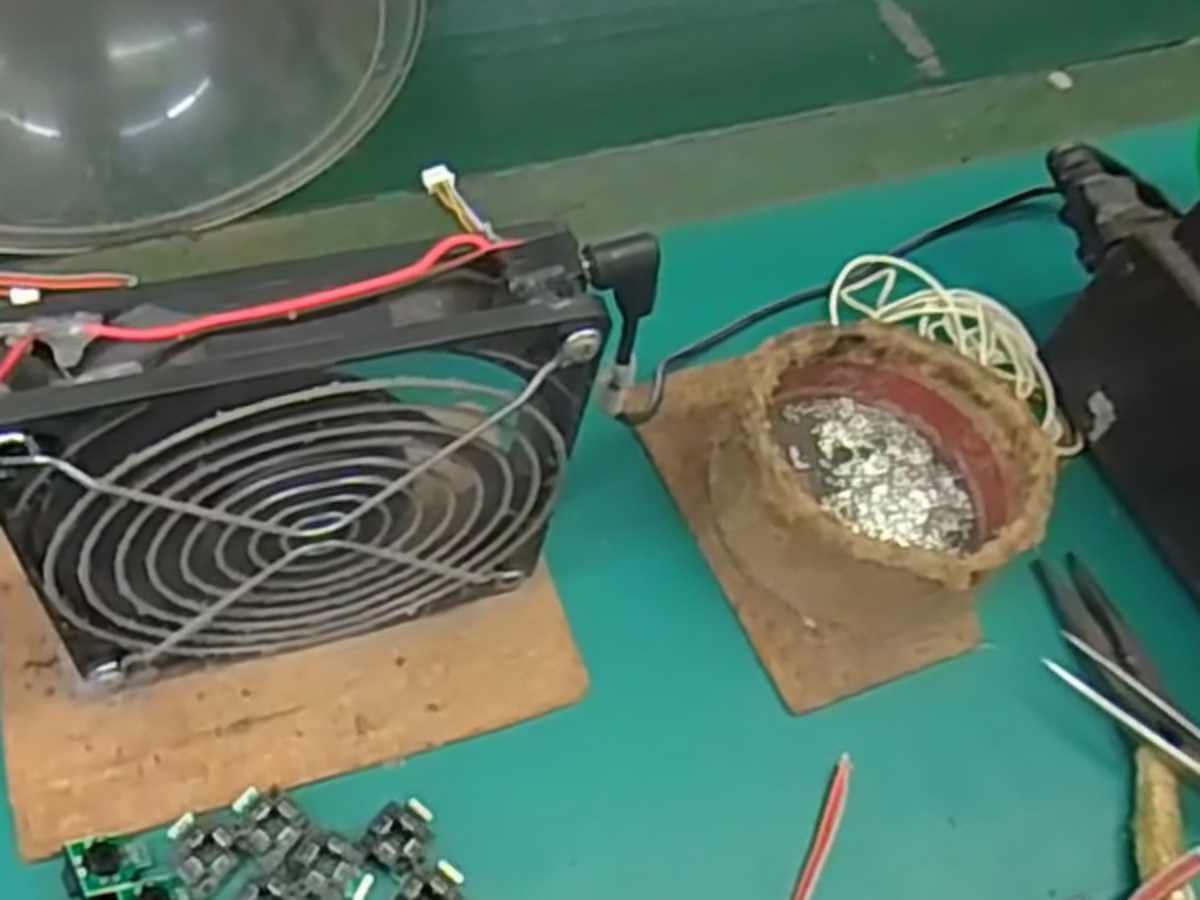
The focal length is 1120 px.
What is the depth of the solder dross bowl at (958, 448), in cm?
31.8
